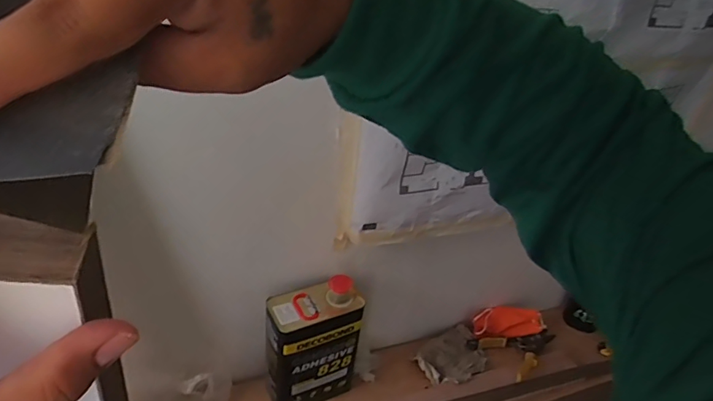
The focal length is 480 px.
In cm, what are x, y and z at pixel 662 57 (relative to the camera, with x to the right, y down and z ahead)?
(54.8, -25.6, 86.2)

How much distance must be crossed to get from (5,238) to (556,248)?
32.3 cm

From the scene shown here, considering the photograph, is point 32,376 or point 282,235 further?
point 282,235

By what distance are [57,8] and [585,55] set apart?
0.27 meters

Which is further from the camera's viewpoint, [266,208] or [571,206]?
[266,208]

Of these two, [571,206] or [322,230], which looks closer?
[571,206]

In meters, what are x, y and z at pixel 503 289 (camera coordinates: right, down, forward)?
(0.331, 0.201, 1.083)

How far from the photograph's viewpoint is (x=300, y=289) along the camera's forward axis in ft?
3.04

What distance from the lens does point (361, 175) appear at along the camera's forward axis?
0.77m

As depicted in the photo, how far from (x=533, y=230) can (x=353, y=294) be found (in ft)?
1.84

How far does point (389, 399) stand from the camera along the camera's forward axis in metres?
0.97

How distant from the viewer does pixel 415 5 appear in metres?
0.20

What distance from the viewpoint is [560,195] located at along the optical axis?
305 millimetres

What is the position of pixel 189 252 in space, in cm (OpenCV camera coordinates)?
(-29.0, 9.0, 83.8)

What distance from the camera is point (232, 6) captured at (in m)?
0.16

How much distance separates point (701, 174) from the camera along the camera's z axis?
284 millimetres

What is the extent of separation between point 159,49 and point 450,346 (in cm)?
102.6

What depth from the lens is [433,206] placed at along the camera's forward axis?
81.2 centimetres

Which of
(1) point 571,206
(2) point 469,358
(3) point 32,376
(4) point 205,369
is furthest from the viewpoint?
(2) point 469,358

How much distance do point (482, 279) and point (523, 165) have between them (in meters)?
0.79

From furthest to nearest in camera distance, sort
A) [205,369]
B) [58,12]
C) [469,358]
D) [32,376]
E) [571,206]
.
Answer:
1. [469,358]
2. [205,369]
3. [571,206]
4. [32,376]
5. [58,12]

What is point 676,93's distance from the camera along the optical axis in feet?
3.17

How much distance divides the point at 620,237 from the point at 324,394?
774 millimetres
